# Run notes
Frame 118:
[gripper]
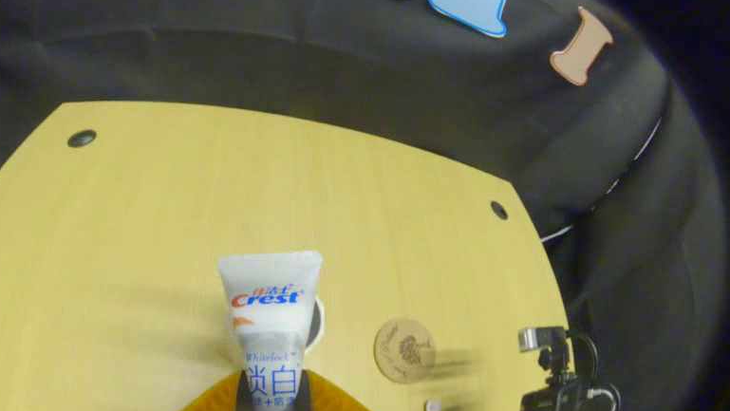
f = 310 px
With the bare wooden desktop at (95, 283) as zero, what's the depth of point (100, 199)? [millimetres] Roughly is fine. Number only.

82

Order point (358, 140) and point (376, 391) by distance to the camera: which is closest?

point (376, 391)

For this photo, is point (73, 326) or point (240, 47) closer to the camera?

point (73, 326)

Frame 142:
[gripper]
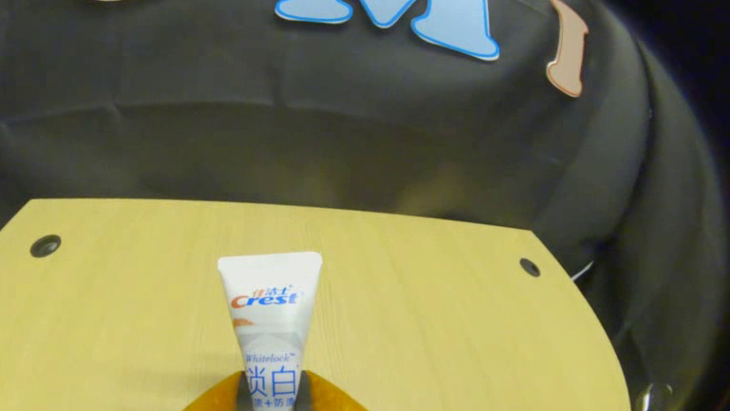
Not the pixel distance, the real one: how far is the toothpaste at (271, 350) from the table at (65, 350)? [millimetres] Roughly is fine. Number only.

293

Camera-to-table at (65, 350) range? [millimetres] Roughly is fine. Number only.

159

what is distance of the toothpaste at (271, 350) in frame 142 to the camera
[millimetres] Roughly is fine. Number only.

102

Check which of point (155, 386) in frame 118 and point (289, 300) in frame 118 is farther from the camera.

point (155, 386) in frame 118

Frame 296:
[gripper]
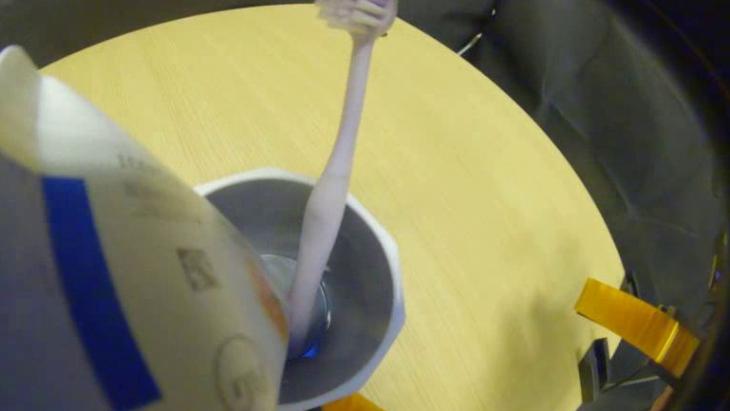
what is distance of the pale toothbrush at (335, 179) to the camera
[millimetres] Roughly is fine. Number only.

96

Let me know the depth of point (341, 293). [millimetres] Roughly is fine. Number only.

141

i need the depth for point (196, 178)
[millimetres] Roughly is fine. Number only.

207

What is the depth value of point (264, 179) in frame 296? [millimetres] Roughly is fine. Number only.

108

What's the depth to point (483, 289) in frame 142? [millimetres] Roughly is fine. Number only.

470

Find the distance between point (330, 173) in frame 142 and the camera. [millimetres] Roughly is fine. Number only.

580

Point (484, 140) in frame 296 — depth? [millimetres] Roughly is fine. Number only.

358

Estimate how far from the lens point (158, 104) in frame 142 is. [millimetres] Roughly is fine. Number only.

432

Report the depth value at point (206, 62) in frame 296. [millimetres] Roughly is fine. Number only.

287

